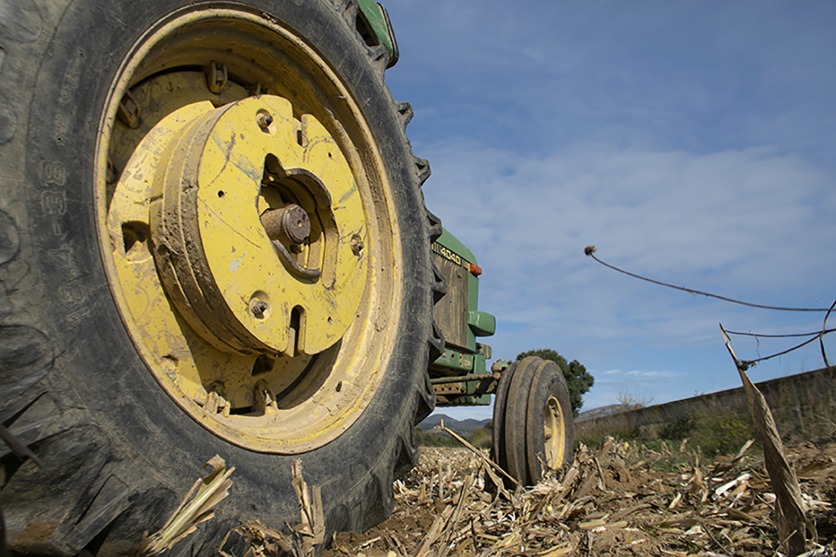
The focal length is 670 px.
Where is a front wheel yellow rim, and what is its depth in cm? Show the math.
Pixel: (554, 434)
Edges: (552, 395), (555, 468)
Apparent size = sqrt((555 - 552)**2 + (468 - 395)**2) = 73 px
True size ~ 43.0 cm
Depth = focal length * true size / apparent size = 670 * 43.0 / 73 = 394.7 cm
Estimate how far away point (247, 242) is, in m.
2.01
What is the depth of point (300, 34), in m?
2.29
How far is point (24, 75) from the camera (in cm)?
160.8
